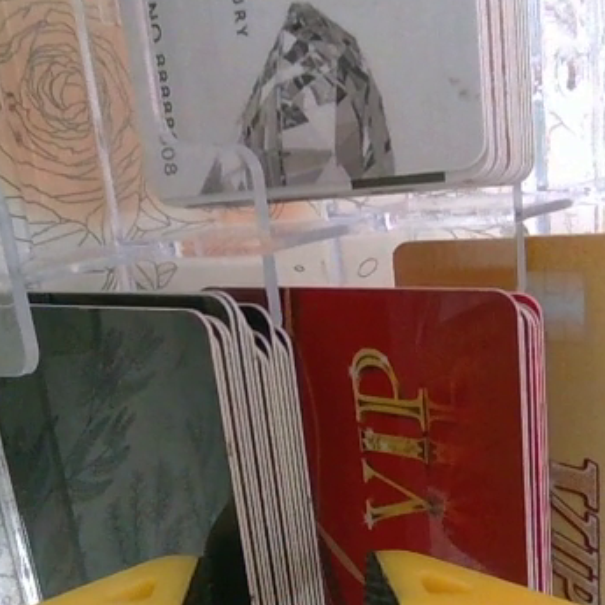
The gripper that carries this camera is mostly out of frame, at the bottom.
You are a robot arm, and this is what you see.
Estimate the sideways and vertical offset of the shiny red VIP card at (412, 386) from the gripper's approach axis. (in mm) 16 mm to the right, 26 mm up
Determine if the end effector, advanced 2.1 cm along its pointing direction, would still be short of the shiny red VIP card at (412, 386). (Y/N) N
